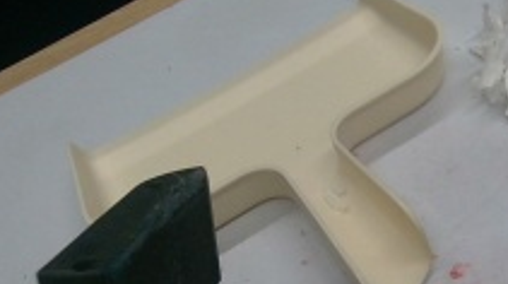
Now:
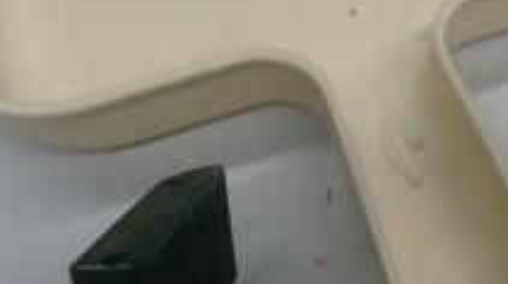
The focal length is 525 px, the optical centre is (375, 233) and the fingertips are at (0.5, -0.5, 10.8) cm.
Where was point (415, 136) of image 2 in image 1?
[340, 191]
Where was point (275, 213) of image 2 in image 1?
[273, 249]
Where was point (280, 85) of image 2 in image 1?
[266, 187]
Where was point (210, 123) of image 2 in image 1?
[235, 219]
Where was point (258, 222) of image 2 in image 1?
[265, 257]
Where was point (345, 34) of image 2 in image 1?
[296, 157]
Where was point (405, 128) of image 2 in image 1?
[334, 188]
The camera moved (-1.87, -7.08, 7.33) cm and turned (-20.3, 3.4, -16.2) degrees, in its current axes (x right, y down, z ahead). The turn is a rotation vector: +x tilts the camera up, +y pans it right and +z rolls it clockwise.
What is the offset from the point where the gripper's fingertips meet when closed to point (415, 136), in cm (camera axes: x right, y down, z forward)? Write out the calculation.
In image 1: (340, 191)
Lens distortion: small
Without the rotation = (340, 191) rotated by (20.3, -3.4, 16.2) degrees = (346, -23)
Parallax in y = -23 - 136 = -159 px
Pixels from centre = -23 - 233 = -256 px
Depth = (focal length * move down - pixels from centre * move ahead) / parallax = (525 * (-7.08) - (-256) * 7.33) / (-159) = (-3717 - (-1876.48)) / (-159) = -1840.52 / (-159) = 11.6 cm
Right of the camera = (x - centre x) * depth / focal length = (415 - 375) * 11.6 / 525 = 0.9 cm
Down from the camera = (y - centre y) * depth / focal length = (136 - 233) * 11.6 / 525 = -2.1 cm
From the fingertips = (right, down, depth) - fingertips = (0.9, -2.1, 11.6) - (0.5, -0.5, 10.8) = (0.4, -1.6, 0.8) cm
Between the fingers? maybe
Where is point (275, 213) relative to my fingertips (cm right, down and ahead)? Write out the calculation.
In image 1: (273, 249)
Lens distortion: small
Without the rotation = (273, 249) rotated by (20.3, -3.4, 16.2) degrees = (260, 21)
Parallax in y = 21 - 213 = -192 px
Pixels from centre = 21 - 233 = -212 px
Depth = (focal length * move down - pixels from centre * move ahead) / parallax = (525 * (-7.08) - (-212) * 7.33) / (-192) = (-3717 - (-1553.96)) / (-192) = -2163.04 / (-192) = 11.3 cm
Right of the camera = (x - centre x) * depth / focal length = (275 - 375) * 11.3 / 525 = -2.2 cm
Down from the camera = (y - centre y) * depth / focal length = (213 - 233) * 11.3 / 525 = -0.4 cm
From the fingertips = (right, down, depth) - fingertips = (-2.2, -0.4, 11.3) - (0.5, -0.5, 10.8) = (-2.7, 0.1, 0.5) cm
Between the fingers? maybe
